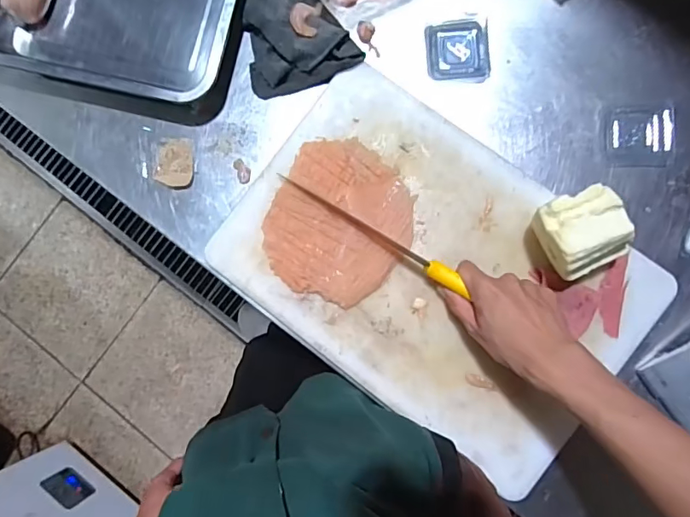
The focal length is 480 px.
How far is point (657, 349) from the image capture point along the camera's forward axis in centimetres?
52.4

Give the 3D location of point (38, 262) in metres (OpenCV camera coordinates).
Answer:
(-0.960, 0.011, 1.502)

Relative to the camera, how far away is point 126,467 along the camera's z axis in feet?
4.628

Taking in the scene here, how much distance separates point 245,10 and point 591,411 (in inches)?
21.98

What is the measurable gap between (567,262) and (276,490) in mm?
322

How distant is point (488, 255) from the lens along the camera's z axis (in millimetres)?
535

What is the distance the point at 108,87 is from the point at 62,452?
1.162 meters

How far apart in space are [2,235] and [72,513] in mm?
887

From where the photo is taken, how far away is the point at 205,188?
57.9cm

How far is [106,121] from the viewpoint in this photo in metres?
0.593

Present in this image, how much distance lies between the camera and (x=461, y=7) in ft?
1.831

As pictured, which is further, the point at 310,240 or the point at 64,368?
the point at 64,368

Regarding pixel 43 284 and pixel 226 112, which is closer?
pixel 226 112

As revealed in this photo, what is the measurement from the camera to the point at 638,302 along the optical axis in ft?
1.693

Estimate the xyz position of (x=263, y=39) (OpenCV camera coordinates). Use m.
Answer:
(-0.096, -0.258, 0.564)

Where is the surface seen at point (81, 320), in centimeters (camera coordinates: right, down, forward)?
(-80.9, 18.9, 147.2)

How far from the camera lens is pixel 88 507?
3.975 feet

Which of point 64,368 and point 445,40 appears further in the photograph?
point 64,368

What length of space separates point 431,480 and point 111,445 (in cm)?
132.7

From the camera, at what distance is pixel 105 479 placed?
1.316m

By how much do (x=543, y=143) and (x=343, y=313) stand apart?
299 millimetres
